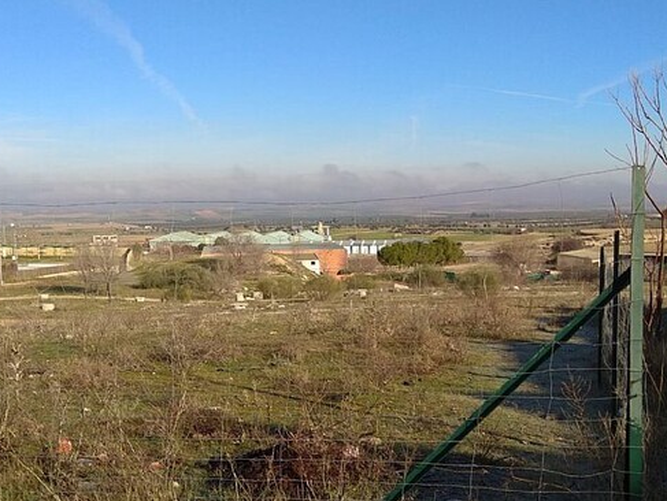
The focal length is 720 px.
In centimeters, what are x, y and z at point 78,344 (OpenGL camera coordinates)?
(-497, -184, -1413)

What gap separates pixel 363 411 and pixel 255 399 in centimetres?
153

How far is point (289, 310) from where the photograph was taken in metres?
21.8

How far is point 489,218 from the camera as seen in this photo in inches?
317

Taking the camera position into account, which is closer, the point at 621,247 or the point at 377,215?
the point at 621,247

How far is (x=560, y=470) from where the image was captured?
5.87 m

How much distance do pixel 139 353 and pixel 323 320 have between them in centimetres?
558

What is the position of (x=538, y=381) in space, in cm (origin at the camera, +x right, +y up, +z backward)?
(296, -189, -1036)

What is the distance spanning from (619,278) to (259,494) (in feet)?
9.70

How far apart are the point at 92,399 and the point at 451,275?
2292 cm

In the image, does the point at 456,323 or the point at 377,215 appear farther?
the point at 456,323

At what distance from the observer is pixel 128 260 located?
154 feet

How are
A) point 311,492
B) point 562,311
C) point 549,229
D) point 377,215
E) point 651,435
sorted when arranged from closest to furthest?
point 311,492
point 651,435
point 549,229
point 377,215
point 562,311

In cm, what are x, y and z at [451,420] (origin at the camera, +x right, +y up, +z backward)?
(129, -187, -788)

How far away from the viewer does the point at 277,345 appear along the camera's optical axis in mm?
13660

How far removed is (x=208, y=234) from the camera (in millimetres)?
52172

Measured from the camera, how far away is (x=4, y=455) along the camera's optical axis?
20.4ft

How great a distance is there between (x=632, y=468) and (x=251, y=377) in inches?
302

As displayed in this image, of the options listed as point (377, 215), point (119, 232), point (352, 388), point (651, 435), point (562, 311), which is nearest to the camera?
point (651, 435)

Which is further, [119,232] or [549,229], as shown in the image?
[119,232]

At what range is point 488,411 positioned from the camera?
14.3ft

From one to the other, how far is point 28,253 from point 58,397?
226 ft

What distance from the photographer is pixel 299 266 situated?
44762 mm
